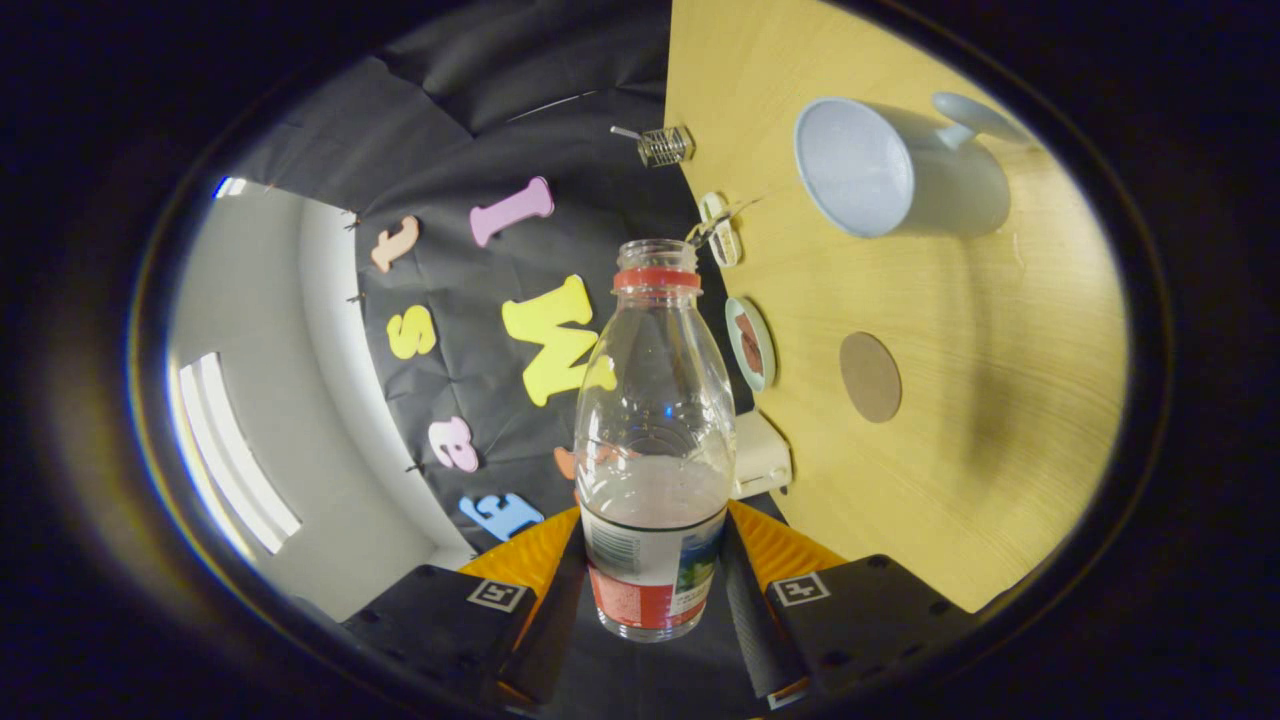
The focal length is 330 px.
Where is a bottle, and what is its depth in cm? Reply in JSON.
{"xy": [655, 416], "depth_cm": 9.8}
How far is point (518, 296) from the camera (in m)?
0.90
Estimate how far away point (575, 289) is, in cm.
85.5
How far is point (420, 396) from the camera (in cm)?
106.5
